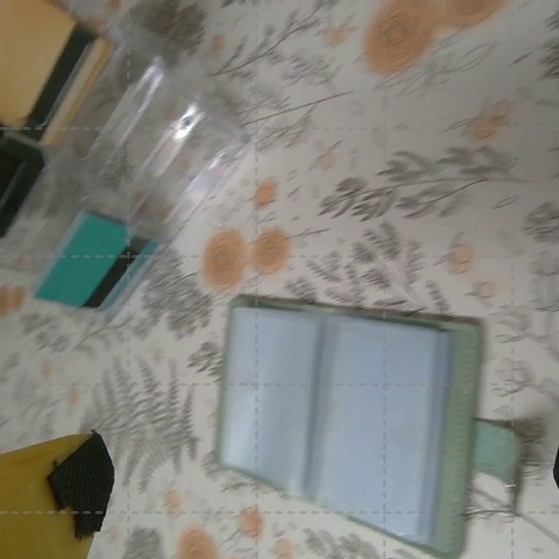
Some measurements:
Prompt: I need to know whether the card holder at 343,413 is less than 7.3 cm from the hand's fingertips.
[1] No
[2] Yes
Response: 1

